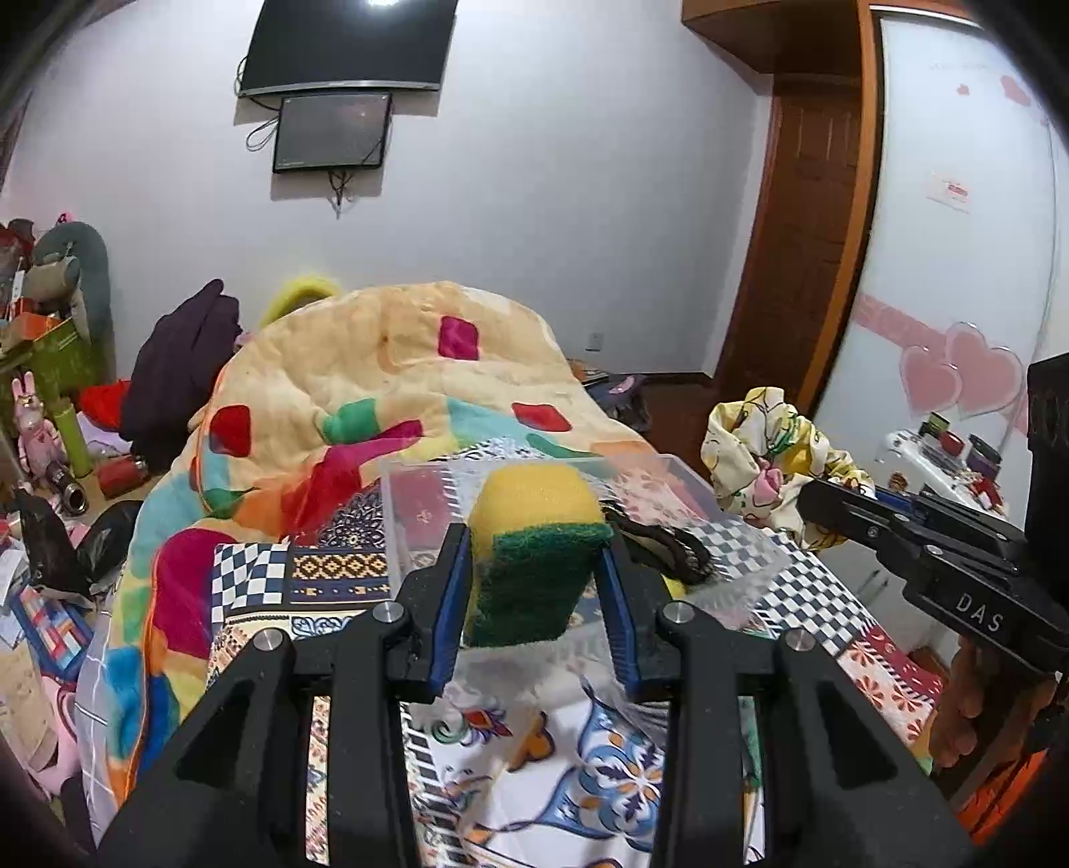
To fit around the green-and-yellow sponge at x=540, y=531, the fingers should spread 1.3 inches.
